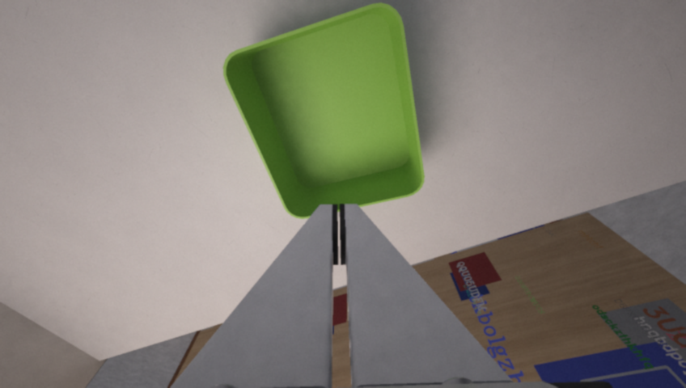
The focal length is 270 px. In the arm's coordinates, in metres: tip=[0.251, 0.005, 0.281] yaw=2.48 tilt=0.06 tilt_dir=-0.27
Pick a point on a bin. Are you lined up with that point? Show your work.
Bin: at (332, 111)
Where the gripper would land: (346, 102)
Error right in the picture: about -0.017 m
Error up in the picture: about -0.009 m
Picture right, in the arm's axes = (cos(yaw), sin(yaw)) = (cos(2.48), sin(2.48)) = (-0.789, 0.614)
Picture up, in the arm's axes = (-sin(yaw), cos(yaw)) = (-0.614, -0.789)
Move = error right * picture right + error up * picture up = -0.017 * (-0.789, 0.614) + (-0.009) * (-0.614, -0.789) = (0.019, -0.003) m
Goal = tip + move = (0.251, 0.005) + (0.019, -0.003) = (0.270, 0.002) m
Length of the move = sqrt(0.019^2 + (-0.003)^2) = 0.019 m
Lined up (within 0.02 m)? 0.019 < 0.02, so yes
